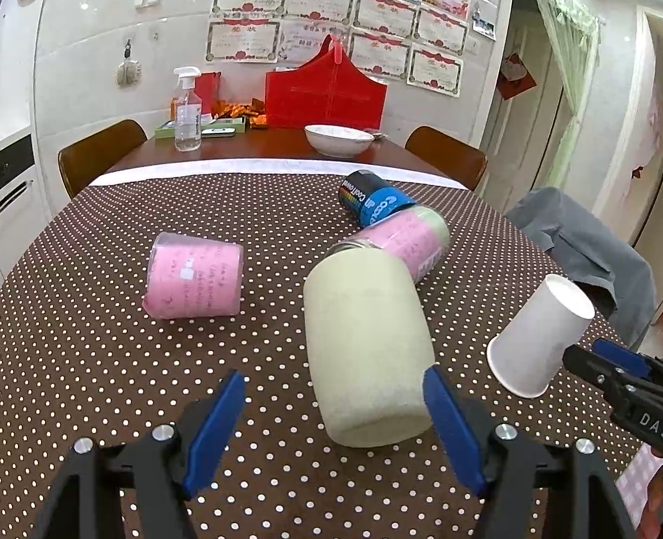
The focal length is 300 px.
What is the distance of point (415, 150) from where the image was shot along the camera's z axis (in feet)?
3.565

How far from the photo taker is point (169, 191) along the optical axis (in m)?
0.419

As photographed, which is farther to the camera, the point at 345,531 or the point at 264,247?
the point at 264,247

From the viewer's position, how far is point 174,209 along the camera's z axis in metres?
0.369

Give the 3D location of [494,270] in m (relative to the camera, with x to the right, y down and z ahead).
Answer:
(0.216, -0.003, 0.357)

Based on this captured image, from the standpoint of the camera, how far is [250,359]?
0.663ft

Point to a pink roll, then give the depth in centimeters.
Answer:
[194, 282], 19.4 centimeters

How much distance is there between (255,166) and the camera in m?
0.532

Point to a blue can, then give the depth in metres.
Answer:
(372, 197), 0.339 metres

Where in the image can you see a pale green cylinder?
(364, 349)

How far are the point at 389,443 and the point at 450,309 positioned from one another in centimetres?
16.8

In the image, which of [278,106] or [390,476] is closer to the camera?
[390,476]

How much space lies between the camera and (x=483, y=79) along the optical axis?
3.705 feet

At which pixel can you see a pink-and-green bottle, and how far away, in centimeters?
(408, 242), 24.4 centimeters

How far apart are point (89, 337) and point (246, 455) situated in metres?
0.166

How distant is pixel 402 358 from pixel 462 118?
4.925ft

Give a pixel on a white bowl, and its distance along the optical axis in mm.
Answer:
[337,139], 630 mm

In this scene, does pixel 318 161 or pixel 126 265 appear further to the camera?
pixel 318 161

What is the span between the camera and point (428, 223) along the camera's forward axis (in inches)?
11.07

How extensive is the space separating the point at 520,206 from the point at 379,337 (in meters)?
0.795

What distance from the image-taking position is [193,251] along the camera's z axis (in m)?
0.202

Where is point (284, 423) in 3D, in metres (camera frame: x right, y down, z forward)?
(-0.029, 0.095, 0.167)

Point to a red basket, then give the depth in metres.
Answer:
(325,93), 0.895 metres
